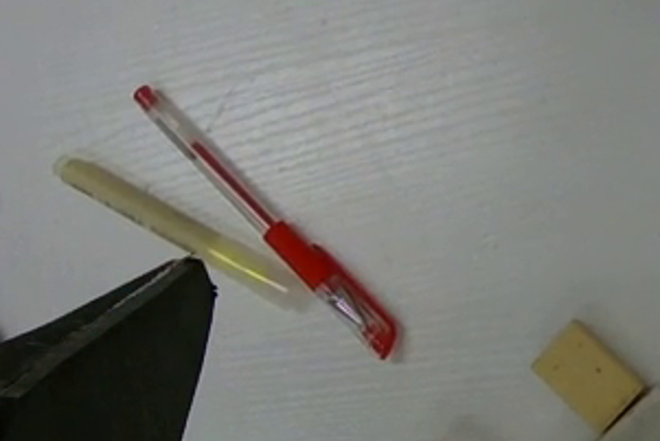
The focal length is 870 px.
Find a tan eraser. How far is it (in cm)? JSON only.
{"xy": [582, 371], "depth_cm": 28.6}
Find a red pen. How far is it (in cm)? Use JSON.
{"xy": [314, 264], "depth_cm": 31.7}
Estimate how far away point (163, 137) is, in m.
0.35
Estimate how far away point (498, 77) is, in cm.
31.6
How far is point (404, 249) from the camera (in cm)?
31.7
